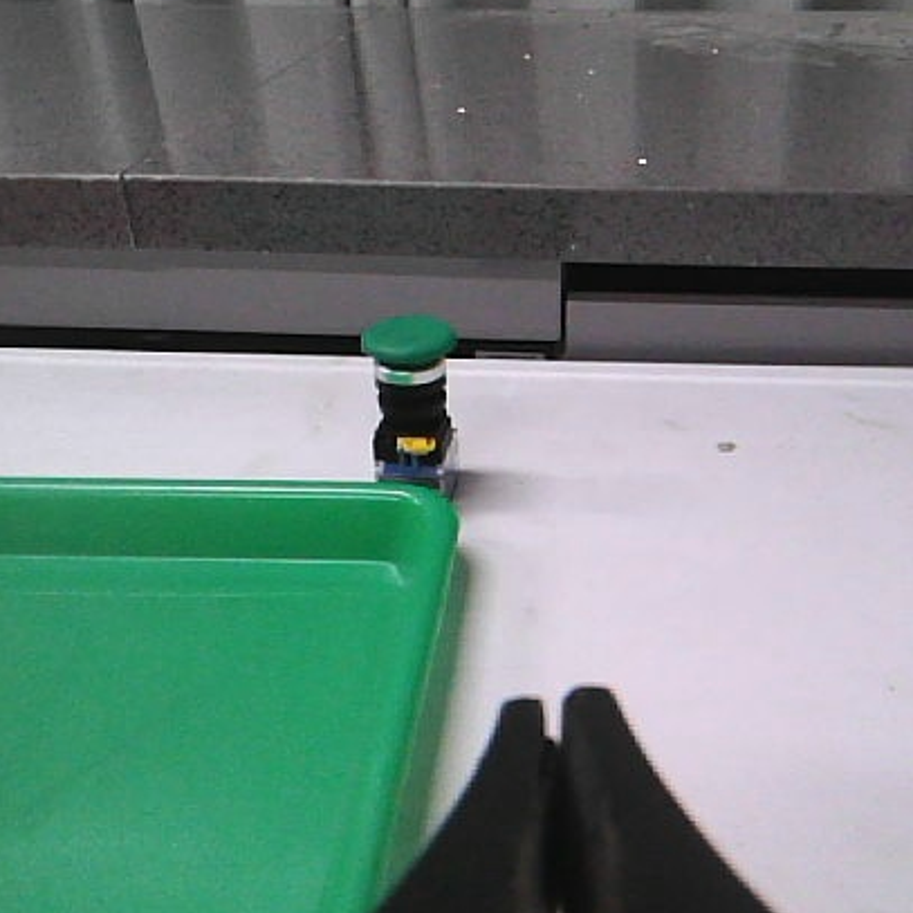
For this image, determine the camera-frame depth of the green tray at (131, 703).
0.370 metres

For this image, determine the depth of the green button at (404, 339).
0.439 metres

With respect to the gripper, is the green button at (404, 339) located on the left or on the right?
Left

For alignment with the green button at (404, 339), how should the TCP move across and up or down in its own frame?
Left: 0.060 metres, down: 0.031 metres

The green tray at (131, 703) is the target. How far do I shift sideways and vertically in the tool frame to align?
Left: 0.143 metres, down: 0.129 metres

